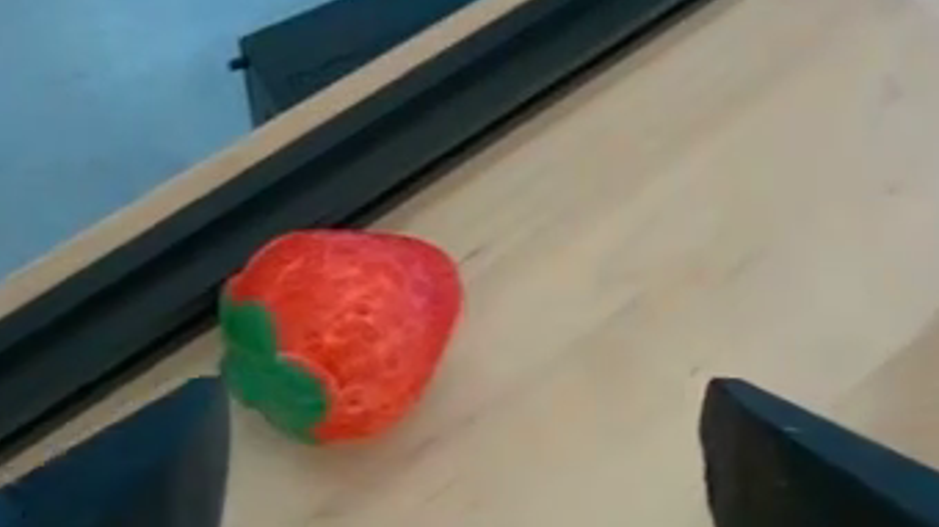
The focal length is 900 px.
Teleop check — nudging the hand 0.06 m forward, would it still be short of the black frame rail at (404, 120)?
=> yes
